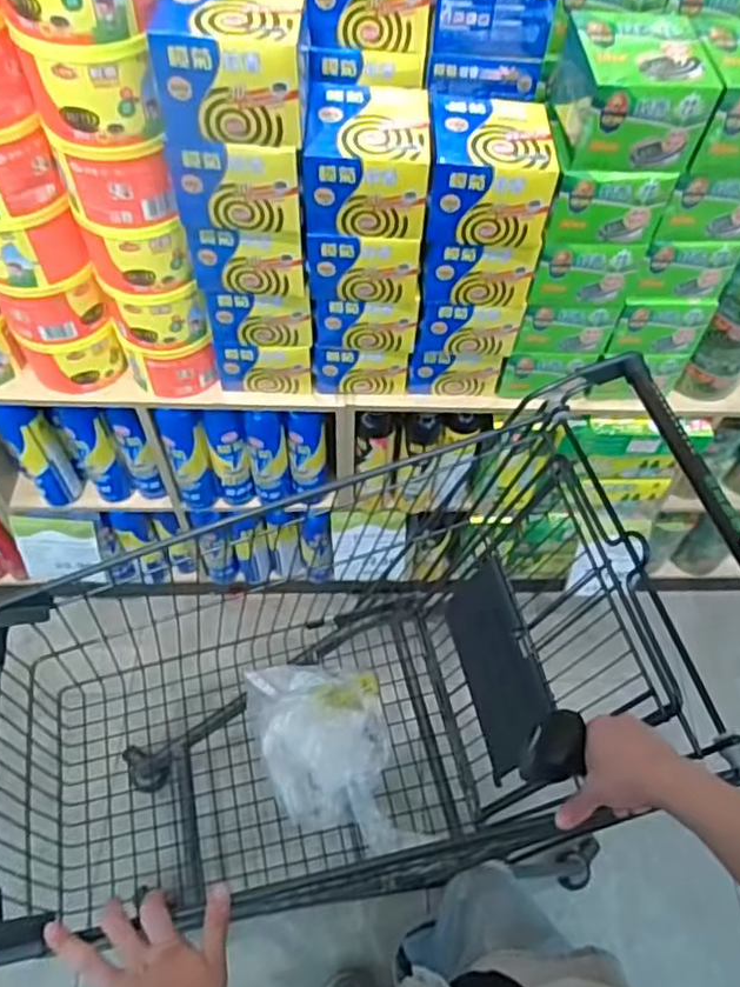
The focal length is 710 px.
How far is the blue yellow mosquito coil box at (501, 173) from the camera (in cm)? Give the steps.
Edge pixels: (493, 99), (493, 248)
Real size ≈ 17.8 cm
Size in pixels = 248 − 99 = 149 px
Distance = focal length × real size / size in pixels = 710 × 17.8 / 149 = 84.8 cm
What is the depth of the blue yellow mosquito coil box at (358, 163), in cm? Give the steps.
Edge pixels: (364, 86), (364, 238)
Real size ≈ 17.7 cm
Size in pixels = 238 − 86 = 152 px
Distance = focal length × real size / size in pixels = 710 × 17.7 / 152 = 82.7 cm
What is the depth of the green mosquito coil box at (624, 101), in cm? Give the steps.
Edge pixels: (549, 91), (722, 91)
Real size ≈ 19.1 cm
Size in pixels = 722 − 549 = 173 px
Distance = focal length × real size / size in pixels = 710 × 19.1 / 173 = 78.4 cm
